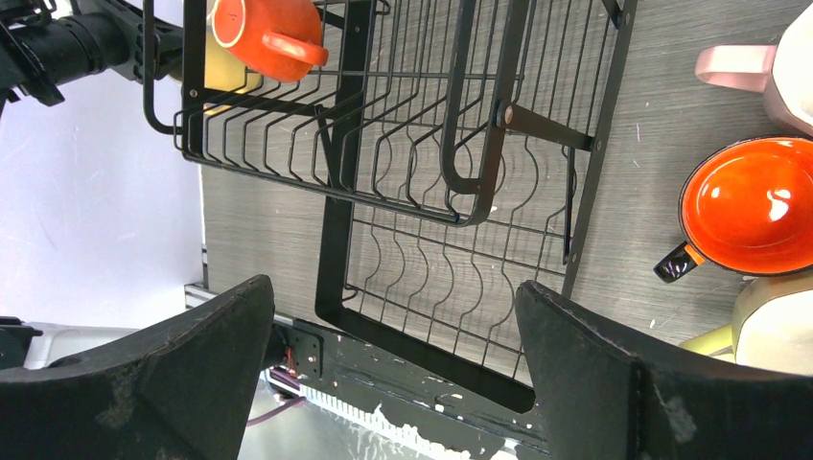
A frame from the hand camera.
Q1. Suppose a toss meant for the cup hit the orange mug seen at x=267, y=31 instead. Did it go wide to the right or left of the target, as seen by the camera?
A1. left

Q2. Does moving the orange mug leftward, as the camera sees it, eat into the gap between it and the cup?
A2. no

